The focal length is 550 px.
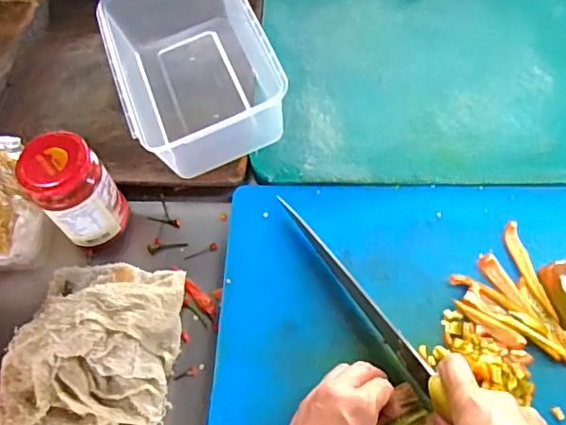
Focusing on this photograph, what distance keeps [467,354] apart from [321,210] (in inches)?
7.61

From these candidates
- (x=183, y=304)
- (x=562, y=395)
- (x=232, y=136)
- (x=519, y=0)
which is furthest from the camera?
(x=519, y=0)

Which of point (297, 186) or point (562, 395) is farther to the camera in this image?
point (297, 186)

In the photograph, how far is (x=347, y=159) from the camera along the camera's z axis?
589mm

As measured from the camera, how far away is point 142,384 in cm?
50.0

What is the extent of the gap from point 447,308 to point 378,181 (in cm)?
14.9

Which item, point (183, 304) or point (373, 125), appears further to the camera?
point (373, 125)

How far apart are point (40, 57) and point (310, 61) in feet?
1.119

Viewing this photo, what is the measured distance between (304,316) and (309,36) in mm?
350

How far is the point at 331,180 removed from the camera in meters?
0.578

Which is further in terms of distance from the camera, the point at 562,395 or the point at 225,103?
the point at 225,103

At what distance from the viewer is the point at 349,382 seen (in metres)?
0.419

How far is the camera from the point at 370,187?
22.72 inches

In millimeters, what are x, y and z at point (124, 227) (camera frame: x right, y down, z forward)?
(-169, 16, 598)

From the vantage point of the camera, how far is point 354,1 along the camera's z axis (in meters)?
0.696

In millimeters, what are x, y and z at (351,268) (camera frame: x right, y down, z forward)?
(66, 53, 534)

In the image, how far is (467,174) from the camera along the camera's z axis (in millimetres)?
571

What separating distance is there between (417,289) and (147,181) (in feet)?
1.003

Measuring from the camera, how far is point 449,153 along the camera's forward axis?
23.04 inches

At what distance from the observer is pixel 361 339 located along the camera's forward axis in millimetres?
509

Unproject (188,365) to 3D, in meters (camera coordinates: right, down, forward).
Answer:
(-0.088, 0.143, 0.525)

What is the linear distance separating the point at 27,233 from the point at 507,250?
46.6 cm

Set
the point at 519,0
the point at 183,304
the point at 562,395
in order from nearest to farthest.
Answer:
the point at 562,395, the point at 183,304, the point at 519,0
